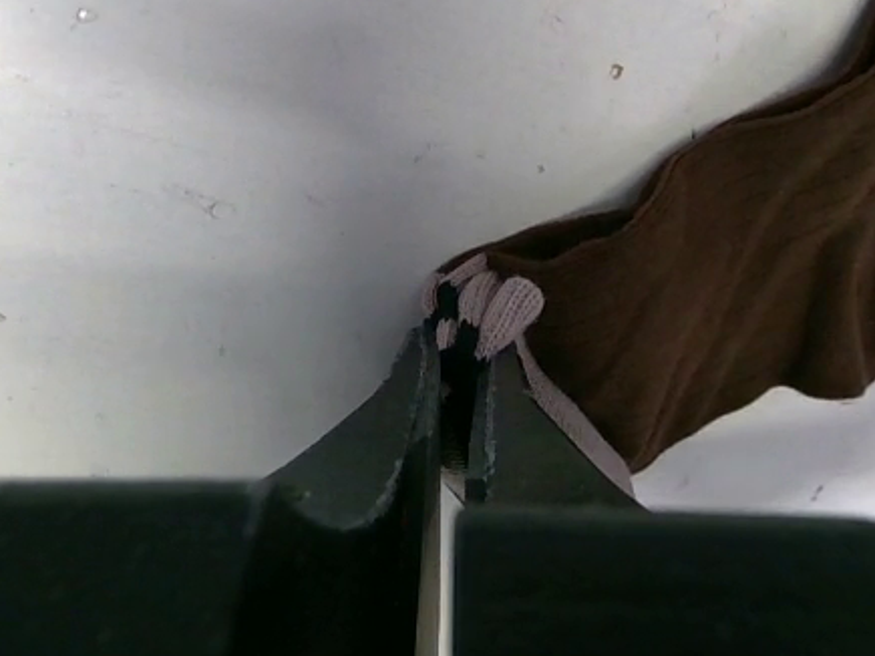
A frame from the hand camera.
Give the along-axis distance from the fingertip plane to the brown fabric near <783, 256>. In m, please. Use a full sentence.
The along-axis distance from the fingertips to the brown fabric near <783, 256> works out to 0.035m.

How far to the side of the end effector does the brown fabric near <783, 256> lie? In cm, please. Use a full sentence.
The sideways correction needed to align the end effector with the brown fabric near <783, 256> is 7.1cm right.

